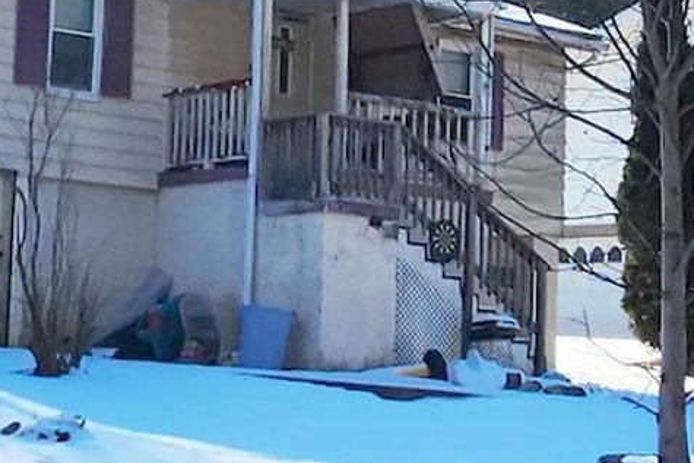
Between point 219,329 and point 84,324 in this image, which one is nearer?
point 84,324

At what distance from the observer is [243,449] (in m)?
11.5

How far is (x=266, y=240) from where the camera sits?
1765 cm

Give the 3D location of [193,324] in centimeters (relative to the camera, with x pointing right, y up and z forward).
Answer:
(-164, -100, 1825)

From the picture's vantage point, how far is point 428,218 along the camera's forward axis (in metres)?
18.1

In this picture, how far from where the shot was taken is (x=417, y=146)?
18100mm

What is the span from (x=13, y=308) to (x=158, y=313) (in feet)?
5.17

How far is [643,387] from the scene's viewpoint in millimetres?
18819

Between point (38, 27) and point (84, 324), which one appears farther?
point (38, 27)

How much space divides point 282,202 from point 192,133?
74.4 inches

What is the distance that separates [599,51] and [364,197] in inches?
285

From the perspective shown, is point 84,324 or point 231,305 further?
point 231,305

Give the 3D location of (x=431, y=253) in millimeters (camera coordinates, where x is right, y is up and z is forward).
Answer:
(879, -227, 17927)

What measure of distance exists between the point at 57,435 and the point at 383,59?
34.3ft

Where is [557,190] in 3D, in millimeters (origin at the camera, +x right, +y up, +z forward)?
(2837, 557, 23361)

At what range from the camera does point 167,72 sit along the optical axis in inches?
756

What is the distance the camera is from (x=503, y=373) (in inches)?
668

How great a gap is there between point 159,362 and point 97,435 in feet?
17.8

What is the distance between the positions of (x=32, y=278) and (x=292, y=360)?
332 cm

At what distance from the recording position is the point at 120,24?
1877cm

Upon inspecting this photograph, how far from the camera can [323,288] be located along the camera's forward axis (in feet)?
56.1
